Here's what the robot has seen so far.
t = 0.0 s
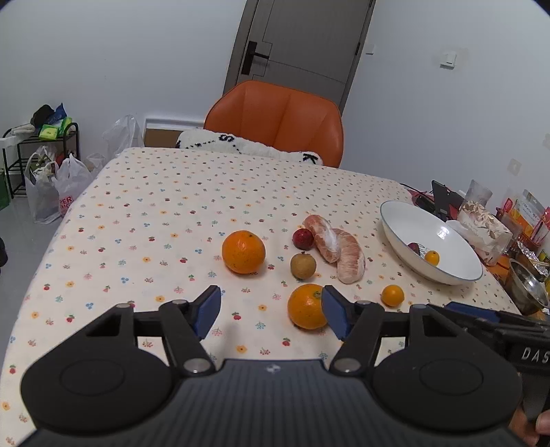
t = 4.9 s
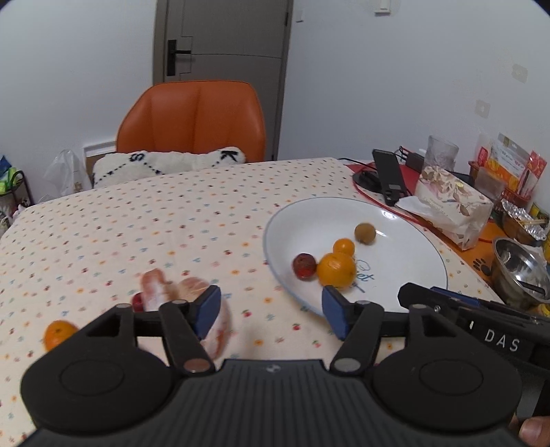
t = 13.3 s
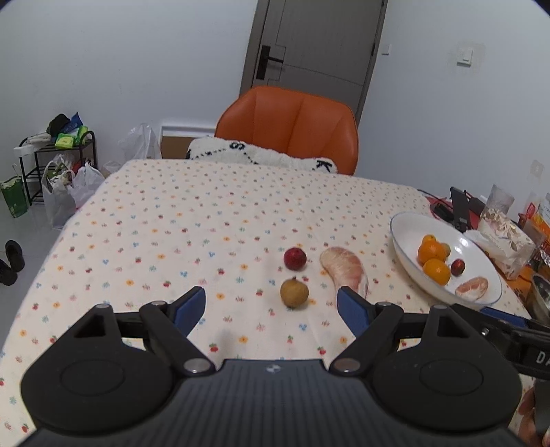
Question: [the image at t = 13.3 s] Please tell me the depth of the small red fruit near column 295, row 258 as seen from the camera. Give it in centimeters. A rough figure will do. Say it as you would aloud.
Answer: Twenty-seven centimetres.

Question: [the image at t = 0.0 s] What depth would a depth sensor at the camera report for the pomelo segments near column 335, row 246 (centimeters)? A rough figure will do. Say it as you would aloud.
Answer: Twenty-eight centimetres.

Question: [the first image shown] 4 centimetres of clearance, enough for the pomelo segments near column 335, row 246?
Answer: Yes.

